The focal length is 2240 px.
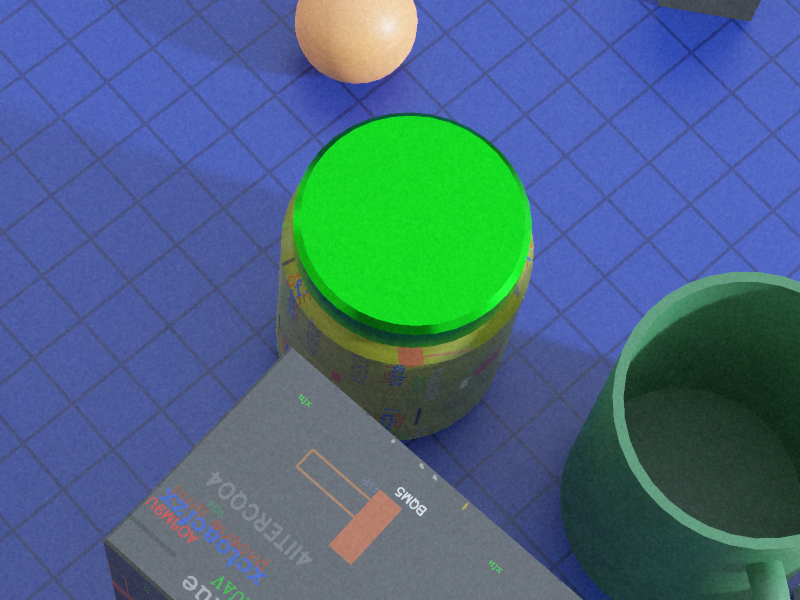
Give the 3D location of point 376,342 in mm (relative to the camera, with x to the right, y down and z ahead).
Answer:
(-7, 12, 622)

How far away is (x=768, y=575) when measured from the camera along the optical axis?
604mm

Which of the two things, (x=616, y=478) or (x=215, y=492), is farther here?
(x=616, y=478)

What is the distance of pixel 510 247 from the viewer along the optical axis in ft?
2.025

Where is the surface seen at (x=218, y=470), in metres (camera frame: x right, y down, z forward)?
(-0.042, 0.040, 0.520)

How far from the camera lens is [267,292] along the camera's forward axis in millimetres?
715

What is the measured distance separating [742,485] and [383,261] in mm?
157

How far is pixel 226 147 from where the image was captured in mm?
731

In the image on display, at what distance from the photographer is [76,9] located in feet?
2.441

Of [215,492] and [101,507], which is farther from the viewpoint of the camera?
[101,507]

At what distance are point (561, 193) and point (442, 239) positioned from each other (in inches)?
4.95

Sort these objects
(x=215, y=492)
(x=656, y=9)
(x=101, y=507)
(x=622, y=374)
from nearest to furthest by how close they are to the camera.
(x=215, y=492), (x=622, y=374), (x=101, y=507), (x=656, y=9)

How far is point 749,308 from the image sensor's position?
638 mm

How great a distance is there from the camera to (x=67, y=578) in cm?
67.9

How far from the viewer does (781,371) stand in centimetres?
67.0

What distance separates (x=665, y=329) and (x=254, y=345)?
140 millimetres

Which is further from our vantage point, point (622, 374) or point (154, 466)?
point (154, 466)

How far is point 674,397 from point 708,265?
49 mm

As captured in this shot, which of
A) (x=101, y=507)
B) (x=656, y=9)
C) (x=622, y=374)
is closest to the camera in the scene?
(x=622, y=374)

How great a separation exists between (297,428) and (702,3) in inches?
11.46

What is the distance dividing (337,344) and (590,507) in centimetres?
9.2

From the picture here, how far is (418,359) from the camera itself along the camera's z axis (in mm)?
624

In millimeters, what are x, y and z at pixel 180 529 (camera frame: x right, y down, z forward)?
(-51, 53, 515)
